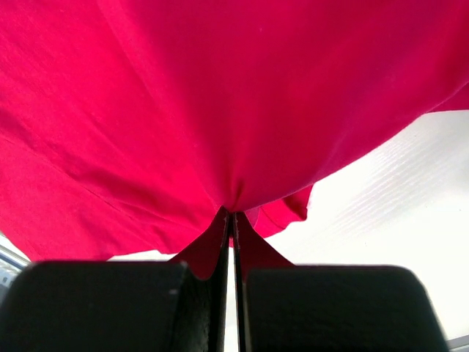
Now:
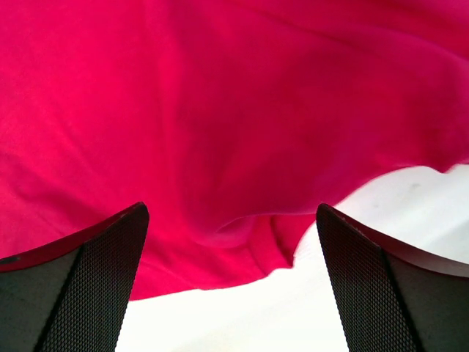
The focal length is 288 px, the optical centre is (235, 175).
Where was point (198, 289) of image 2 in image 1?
hidden
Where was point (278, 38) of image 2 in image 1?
out of view
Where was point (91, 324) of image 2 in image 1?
on the gripper
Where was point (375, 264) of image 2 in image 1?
on the gripper
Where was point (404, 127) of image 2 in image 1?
out of view
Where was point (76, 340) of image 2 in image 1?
on the gripper
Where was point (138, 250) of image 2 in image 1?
on the gripper
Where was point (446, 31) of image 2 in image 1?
out of view
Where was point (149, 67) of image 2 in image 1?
out of view
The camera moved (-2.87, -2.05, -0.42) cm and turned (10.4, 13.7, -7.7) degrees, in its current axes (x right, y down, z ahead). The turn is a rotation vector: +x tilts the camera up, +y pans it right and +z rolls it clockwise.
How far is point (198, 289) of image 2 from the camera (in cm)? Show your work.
Match in image 1: hidden, so can't triangulate
Estimated depth ≈ 23.9 cm
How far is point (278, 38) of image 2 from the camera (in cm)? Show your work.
Match in image 1: out of view, so can't triangulate
Estimated depth ≈ 16.4 cm
